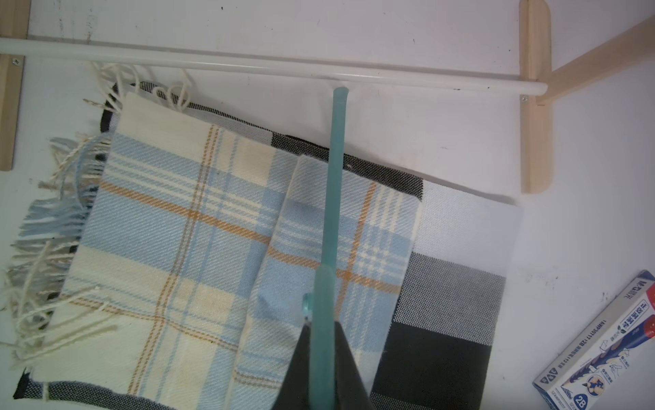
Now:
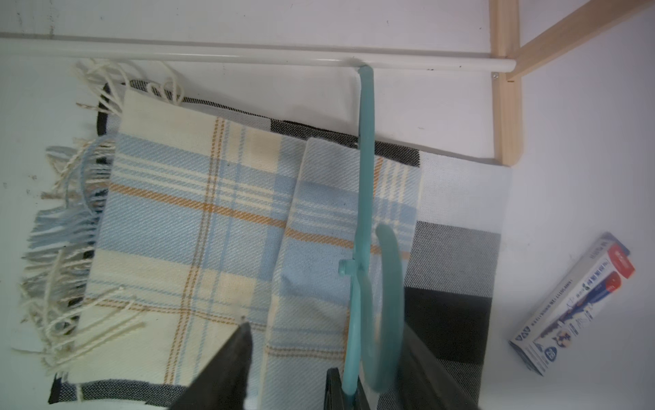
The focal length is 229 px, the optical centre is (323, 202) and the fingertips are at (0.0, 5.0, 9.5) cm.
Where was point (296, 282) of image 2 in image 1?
[273, 305]
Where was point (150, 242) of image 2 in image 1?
[132, 244]
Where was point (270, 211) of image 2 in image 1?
[255, 225]
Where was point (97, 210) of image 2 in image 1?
[88, 205]
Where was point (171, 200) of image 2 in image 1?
[157, 203]
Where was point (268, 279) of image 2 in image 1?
[246, 297]
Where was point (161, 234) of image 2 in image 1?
[144, 237]
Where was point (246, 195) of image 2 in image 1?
[233, 206]
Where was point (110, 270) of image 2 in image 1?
[88, 267]
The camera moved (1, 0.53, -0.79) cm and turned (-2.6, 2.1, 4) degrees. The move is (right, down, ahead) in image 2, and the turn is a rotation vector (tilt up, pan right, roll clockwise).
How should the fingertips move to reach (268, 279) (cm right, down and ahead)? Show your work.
Match in image 1: (246, 297)
Lens distortion: small, but non-square pixels can throw off triangulation
Depth: about 22.9 cm
Right of the camera: about -5.5 cm
Down from the camera: about 7.3 cm
Offset = (right, down, depth) - fingertips = (-5.5, 7.3, 22.9) - (0.0, 5.0, 9.5) = (-5.5, 2.3, 13.4) cm
Would closing now pinch that exact spot? no
